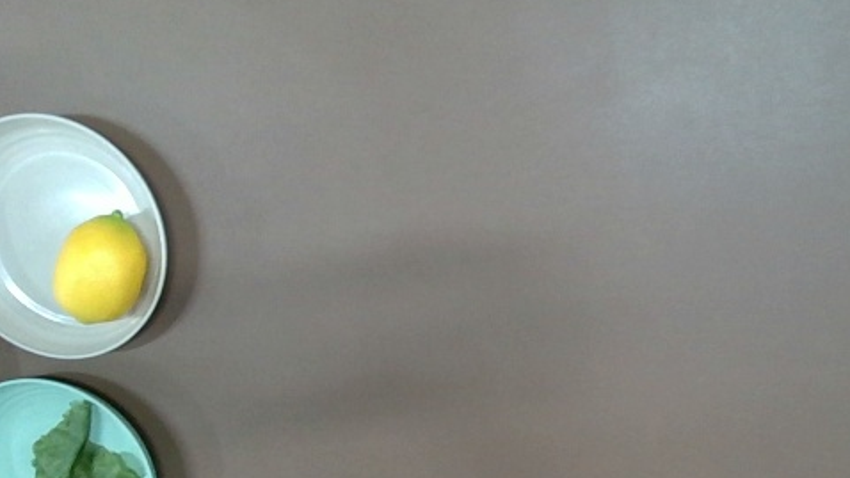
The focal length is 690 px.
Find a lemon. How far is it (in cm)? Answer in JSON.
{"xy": [100, 265], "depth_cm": 51.7}
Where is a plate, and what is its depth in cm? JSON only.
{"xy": [29, 176], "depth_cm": 55.8}
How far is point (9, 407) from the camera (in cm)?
60.4
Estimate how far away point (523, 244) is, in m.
0.540
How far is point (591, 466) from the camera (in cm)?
58.0
